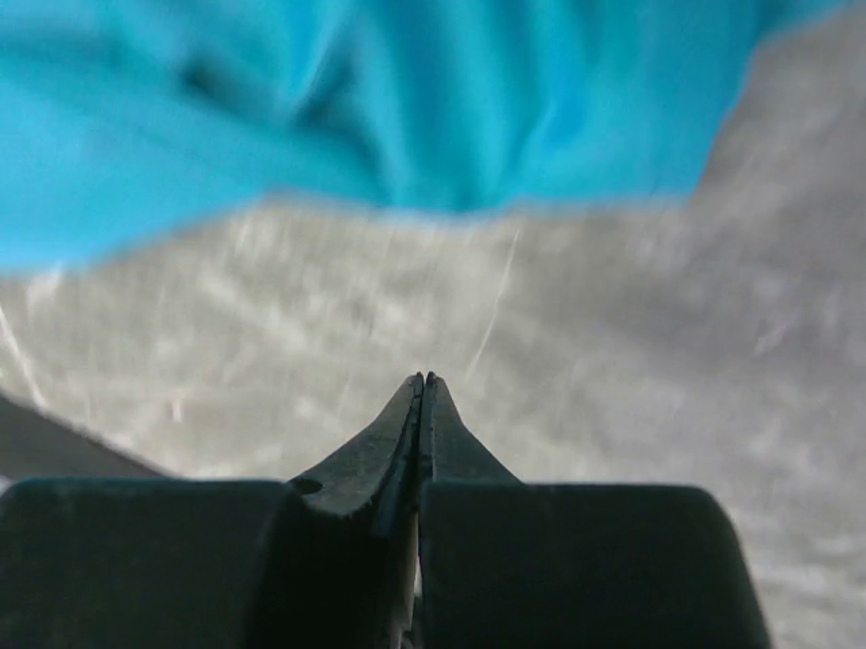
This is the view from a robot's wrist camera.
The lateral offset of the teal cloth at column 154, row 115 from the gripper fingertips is 2.6in left.
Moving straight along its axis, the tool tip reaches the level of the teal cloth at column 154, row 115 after 1.6in.
